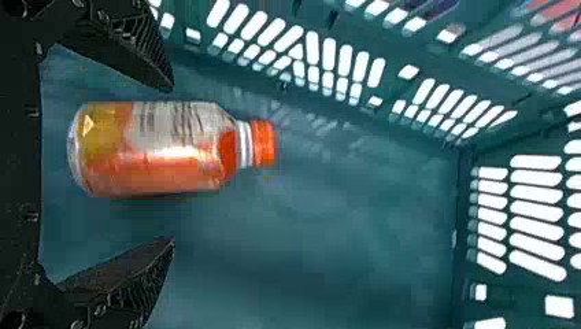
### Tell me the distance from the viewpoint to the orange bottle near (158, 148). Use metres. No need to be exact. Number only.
0.17

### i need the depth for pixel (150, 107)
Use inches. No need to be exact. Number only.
7

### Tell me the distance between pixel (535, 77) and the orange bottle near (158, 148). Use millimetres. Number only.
252

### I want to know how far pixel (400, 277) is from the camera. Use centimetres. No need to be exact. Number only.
27

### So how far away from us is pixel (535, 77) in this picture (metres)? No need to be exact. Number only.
0.20

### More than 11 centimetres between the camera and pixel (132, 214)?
yes

